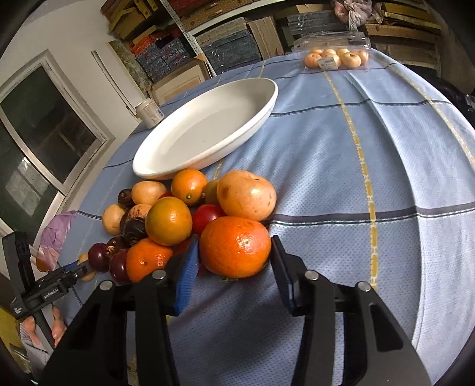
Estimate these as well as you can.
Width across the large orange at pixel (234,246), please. 4.3 cm.
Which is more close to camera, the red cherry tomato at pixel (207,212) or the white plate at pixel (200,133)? The red cherry tomato.
